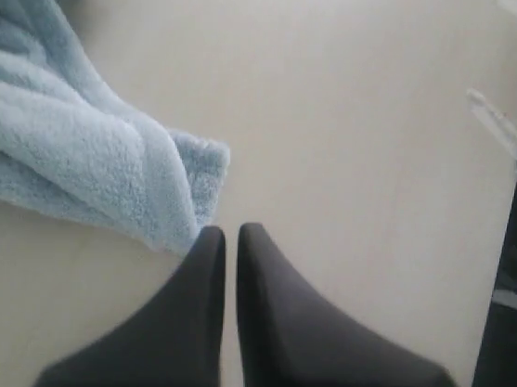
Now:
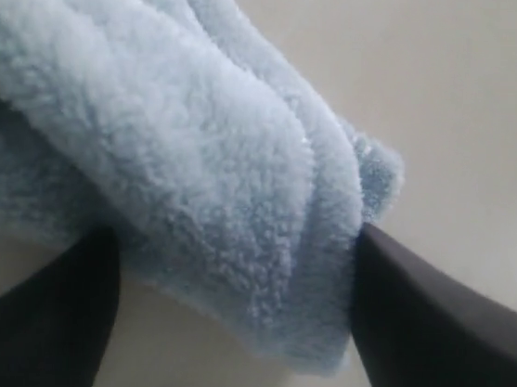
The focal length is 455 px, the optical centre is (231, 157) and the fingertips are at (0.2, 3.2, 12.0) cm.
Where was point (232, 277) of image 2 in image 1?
[108, 196]
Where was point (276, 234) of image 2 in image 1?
[125, 173]
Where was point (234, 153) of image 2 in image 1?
[90, 141]
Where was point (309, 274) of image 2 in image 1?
[155, 191]
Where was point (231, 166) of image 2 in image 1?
[89, 147]
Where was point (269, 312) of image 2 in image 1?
[139, 213]
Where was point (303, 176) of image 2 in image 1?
[134, 146]
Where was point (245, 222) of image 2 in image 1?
[104, 169]
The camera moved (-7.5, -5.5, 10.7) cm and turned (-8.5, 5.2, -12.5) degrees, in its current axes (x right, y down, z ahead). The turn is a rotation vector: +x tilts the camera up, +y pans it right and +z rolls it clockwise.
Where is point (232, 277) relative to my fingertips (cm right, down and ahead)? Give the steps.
Match in image 1: (108, 196)
Lens distortion: small
Corrected for the turn = (108, 196) rotated by (8.5, -5.2, 12.5) degrees = (64, 96)
Disparity in y = 96 - 277 = -181 px
Pixels from centre = 96 - 157 = -61 px
Depth = (focal length × move down - pixels from centre × move ahead) / disparity = (455 × (-5.5) - (-61) × 10.7) / (-181) = (-2502.5 - (-652.7)) / (-181) = -1849.8 / (-181) = 10.2 cm
Right of the camera = (x - centre x) × depth / focal length = (232 - 231) × 10.2 / 455 = 0.0 cm
Down from the camera = (y - centre y) × depth / focal length = (277 - 157) × 10.2 / 455 = 2.7 cm
From the fingertips = (right, down, depth) - fingertips = (0.0, 2.7, 10.2) - (0.2, 3.2, 12.0) = (-0.2, -0.5, -1.8) cm
Between the fingers? maybe
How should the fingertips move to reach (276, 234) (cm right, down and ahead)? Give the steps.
Match in image 1: (125, 173)
Lens distortion: small
Corrected for the turn = (125, 173) rotated by (8.5, -5.2, 12.5) degrees = (86, 76)
Disparity in x = 86 - 276 = -190 px
Pixels from centre = 86 - 231 = -145 px
Depth = (focal length × move right - pixels from centre × move ahead) / disparity = (455 × (-7.5) - (-145) × 10.7) / (-190) = (-3412.5 - (-1551.5)) / (-190) = -1861 / (-190) = 9.8 cm
Right of the camera = (x - centre x) × depth / focal length = (276 - 231) × 9.8 / 455 = 1.0 cm
Down from the camera = (y - centre y) × depth / focal length = (234 - 157) × 9.8 / 455 = 1.7 cm
From the fingertips = (right, down, depth) - fingertips = (1.0, 1.7, 9.8) - (0.2, 3.2, 12.0) = (0.8, -1.5, -2.2) cm
Between the fingers? no
